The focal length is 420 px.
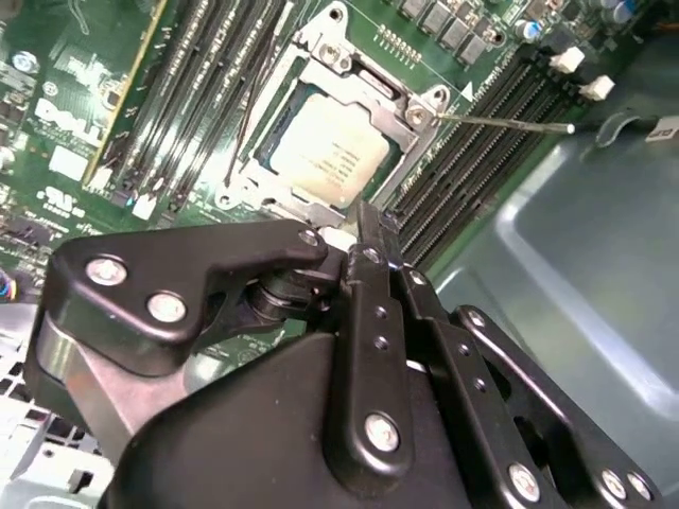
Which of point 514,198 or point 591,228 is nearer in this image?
point 591,228

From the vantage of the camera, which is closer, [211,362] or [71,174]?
[71,174]

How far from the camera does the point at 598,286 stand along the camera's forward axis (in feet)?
0.504

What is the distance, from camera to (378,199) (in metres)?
0.207

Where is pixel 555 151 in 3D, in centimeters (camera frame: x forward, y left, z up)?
(20.3, -10.6, 4.9)

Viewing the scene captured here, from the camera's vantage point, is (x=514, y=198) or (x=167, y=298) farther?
(x=514, y=198)

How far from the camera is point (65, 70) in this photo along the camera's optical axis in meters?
0.167

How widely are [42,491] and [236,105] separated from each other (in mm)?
179

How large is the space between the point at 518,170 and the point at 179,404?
194 mm

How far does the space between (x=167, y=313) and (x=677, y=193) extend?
16.9 centimetres

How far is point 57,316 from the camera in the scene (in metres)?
0.066

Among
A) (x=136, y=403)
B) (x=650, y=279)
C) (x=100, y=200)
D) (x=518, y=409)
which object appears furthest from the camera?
(x=100, y=200)

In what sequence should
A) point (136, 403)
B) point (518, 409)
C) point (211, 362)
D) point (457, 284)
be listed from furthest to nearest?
point (211, 362), point (457, 284), point (518, 409), point (136, 403)

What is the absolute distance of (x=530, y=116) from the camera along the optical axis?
192 millimetres

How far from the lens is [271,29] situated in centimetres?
16.5

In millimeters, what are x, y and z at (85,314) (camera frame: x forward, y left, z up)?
(64, 39, -10)

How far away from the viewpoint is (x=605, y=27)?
0.177m

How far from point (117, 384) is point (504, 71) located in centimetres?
18.8

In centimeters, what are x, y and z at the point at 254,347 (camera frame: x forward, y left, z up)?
(24.8, 5.0, -5.6)

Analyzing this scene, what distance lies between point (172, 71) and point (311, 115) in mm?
58

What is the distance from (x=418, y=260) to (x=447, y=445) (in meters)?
0.155

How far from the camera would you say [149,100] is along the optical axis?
173 millimetres

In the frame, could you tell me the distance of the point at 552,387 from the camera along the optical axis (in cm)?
10.2
